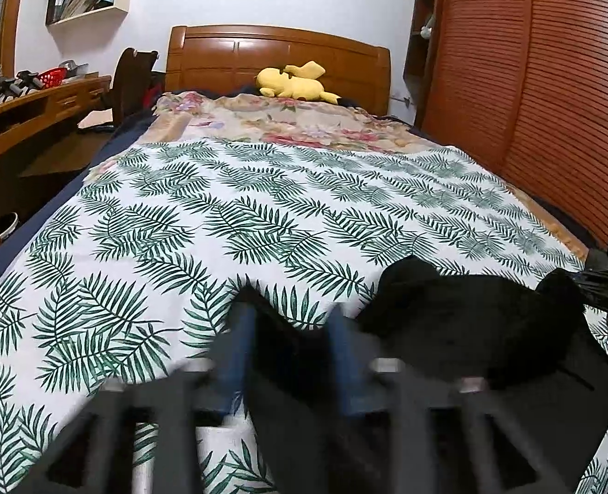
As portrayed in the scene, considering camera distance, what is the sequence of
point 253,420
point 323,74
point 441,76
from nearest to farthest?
1. point 253,420
2. point 441,76
3. point 323,74

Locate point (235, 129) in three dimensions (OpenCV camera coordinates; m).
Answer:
(-0.251, -0.435, 0.978)

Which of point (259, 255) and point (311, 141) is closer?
point (259, 255)

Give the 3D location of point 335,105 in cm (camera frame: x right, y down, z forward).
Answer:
(18.3, -78.3, 144.4)

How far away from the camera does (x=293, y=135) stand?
1.018m

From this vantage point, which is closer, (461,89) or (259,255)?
(259,255)

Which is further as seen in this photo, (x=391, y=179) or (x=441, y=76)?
(x=441, y=76)

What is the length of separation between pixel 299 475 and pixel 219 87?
173.9cm

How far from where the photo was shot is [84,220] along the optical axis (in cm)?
39.1

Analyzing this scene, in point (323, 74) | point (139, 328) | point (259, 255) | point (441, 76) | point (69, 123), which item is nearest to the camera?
point (139, 328)

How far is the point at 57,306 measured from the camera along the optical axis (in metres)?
0.240

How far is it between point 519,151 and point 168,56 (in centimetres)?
187.9

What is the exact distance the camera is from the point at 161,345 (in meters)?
0.244

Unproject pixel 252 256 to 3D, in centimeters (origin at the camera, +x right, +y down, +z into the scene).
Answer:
(-6.9, 1.3, 38.0)

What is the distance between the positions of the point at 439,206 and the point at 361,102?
1.332 meters

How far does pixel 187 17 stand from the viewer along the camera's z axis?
1.212m

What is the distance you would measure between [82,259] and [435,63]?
1.834 meters

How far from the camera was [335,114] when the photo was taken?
1.355 meters

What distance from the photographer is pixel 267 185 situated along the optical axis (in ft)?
1.881

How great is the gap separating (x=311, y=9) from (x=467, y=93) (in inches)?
42.72

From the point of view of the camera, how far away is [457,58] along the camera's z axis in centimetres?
113.2

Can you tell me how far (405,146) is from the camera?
1070 millimetres

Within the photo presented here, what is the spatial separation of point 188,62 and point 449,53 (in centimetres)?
150.0
